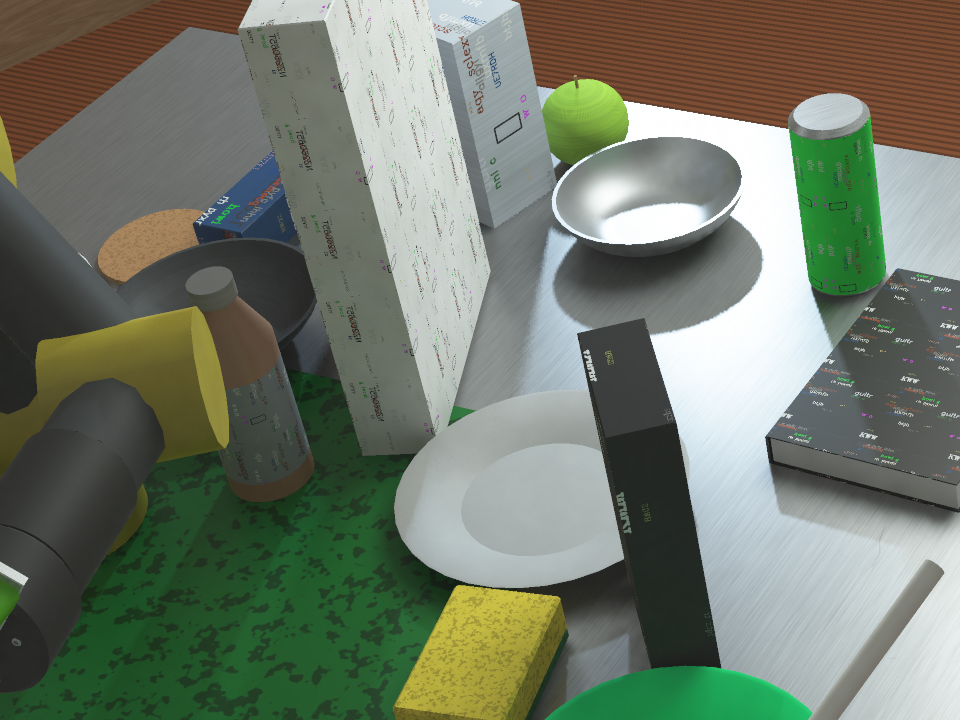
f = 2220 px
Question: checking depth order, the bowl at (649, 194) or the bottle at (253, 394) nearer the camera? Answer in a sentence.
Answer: The bottle is the nearer one.

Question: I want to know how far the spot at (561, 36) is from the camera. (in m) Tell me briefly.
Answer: Maybe 3.72 m.

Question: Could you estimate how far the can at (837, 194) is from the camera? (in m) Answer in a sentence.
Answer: Its depth is about 1.45 m.

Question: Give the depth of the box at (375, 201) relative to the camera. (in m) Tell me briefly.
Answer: Roughly 1.34 m.

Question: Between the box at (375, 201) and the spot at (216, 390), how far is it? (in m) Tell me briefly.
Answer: Approximately 0.19 m.

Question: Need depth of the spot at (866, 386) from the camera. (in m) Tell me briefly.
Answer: Estimated at 1.39 m.

